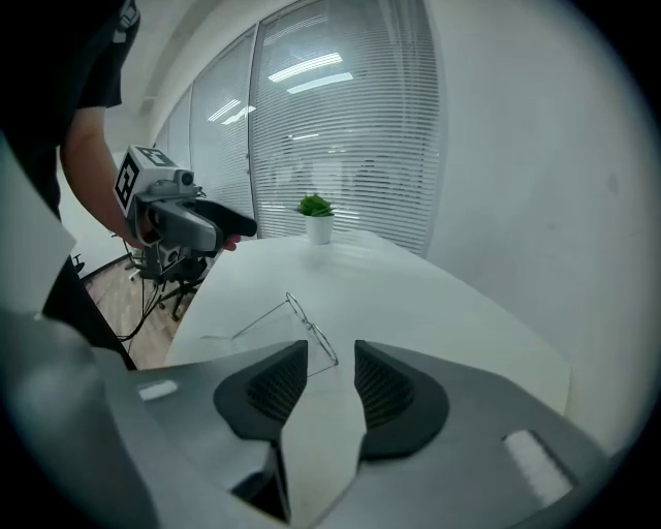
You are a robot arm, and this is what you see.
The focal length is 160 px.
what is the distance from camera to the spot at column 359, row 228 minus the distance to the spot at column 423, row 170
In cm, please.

approximately 24.9 centimeters

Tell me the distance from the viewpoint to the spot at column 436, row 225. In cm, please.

approximately 61.8 centimeters

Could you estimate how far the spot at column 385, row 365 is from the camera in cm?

approximately 6.5 centimeters

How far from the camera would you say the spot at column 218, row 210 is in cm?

approximately 18.9 centimeters

